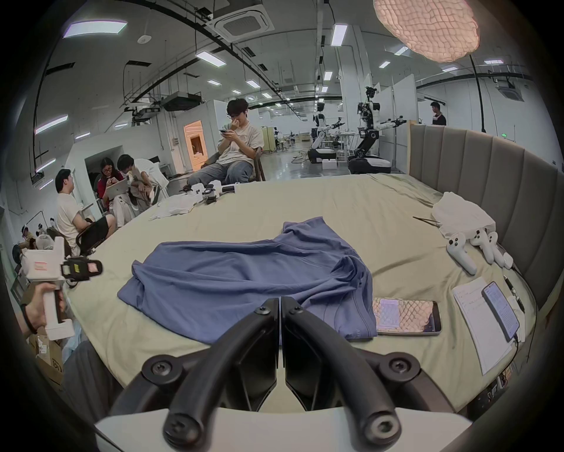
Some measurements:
Query: I want to know how far point <179, 348> is from the camera. Use cm. Digits only.
Result: 21.2
Query: Determine whether point <165, 262> or point <210, 86> is closer to the camera.
Result: point <165, 262>
Query: Depth to point <337, 248>, please. Use cm. Digits only.
Result: 39.5
Query: Distance of point <182, 354> from the lens in cm? Digits only.
Result: 20.2
